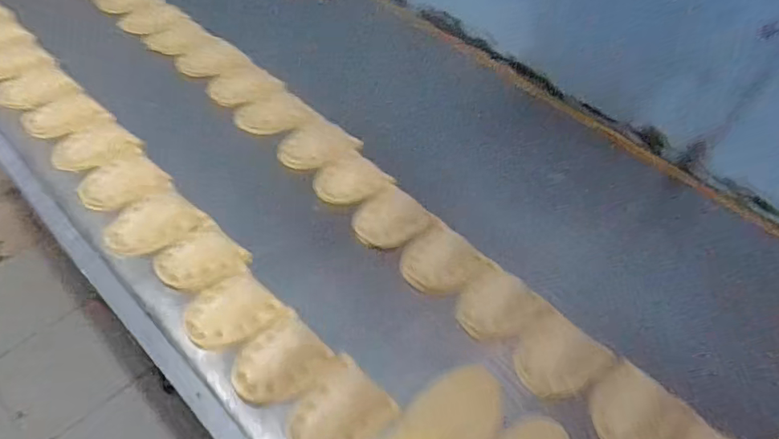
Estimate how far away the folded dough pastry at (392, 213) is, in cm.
74.4
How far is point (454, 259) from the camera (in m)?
0.706
